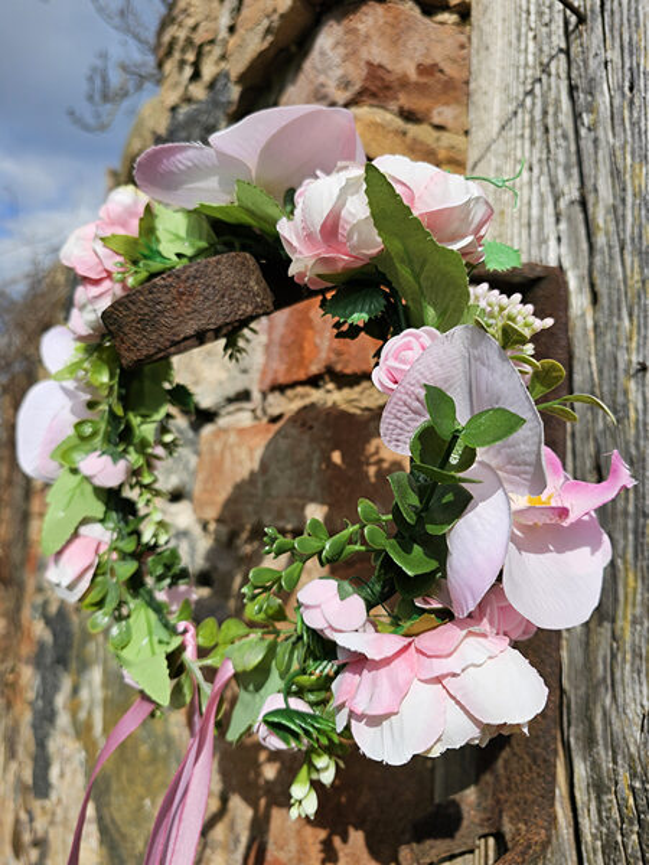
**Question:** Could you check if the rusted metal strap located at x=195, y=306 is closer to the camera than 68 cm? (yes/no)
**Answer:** yes

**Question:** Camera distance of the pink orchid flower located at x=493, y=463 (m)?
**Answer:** 0.312 m

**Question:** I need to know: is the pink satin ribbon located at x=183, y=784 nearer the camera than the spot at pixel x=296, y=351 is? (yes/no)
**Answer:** yes

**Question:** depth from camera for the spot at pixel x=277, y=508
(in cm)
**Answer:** 50.9 cm

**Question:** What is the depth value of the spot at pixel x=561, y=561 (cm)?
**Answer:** 32.4 cm

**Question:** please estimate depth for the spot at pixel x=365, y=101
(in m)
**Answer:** 0.489 m

